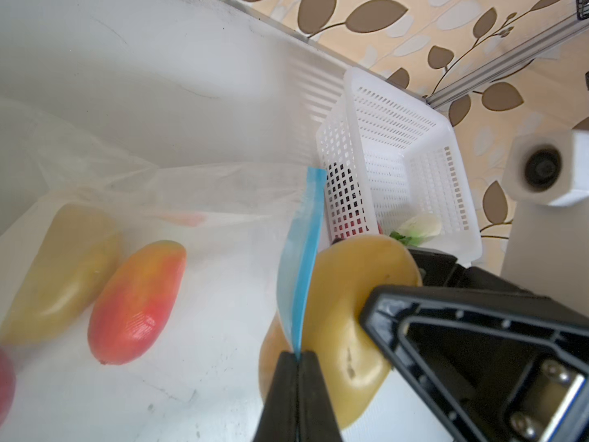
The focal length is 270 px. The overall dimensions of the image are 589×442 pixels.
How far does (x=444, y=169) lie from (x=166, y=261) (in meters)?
0.55

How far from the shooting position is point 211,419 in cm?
26.2

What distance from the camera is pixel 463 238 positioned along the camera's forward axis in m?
0.53

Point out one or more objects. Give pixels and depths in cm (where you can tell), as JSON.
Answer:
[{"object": "zipper", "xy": [302, 259]}, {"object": "red-yellow fruit", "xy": [139, 303], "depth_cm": 17.4}]

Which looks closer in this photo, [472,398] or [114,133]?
[472,398]

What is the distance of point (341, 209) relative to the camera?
0.37 meters

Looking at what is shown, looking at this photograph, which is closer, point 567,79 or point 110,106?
point 110,106

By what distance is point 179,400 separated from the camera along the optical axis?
24.9cm

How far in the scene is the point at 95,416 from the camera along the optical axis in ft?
0.70

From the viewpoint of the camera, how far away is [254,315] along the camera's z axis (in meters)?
0.31

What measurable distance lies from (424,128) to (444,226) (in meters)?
0.19

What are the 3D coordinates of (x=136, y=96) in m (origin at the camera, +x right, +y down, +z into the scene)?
(-0.160, -0.118, 0.276)

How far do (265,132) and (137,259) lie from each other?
240 mm

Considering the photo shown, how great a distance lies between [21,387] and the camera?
0.19 meters

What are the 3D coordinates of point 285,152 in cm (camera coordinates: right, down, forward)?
(-1.2, -9.2, 39.0)

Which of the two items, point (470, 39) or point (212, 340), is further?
point (470, 39)

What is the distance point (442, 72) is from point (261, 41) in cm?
55.5

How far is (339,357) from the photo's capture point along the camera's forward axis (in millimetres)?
99
